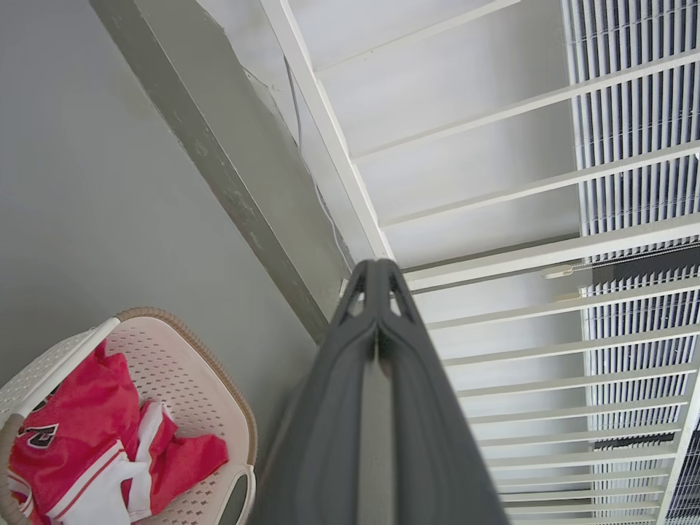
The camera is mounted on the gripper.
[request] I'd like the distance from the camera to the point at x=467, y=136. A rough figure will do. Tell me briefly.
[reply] Close to 931 mm.
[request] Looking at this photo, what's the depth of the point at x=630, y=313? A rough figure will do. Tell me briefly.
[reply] 982 mm, roughly.
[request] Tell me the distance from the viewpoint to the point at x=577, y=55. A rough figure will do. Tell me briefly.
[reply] Estimated at 632 mm.
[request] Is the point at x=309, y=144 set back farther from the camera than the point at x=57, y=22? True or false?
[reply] true
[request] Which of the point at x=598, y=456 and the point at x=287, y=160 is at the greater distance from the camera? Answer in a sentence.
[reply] I'd go with the point at x=598, y=456.
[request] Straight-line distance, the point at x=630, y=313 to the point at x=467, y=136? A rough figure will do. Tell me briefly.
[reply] Approximately 695 mm.
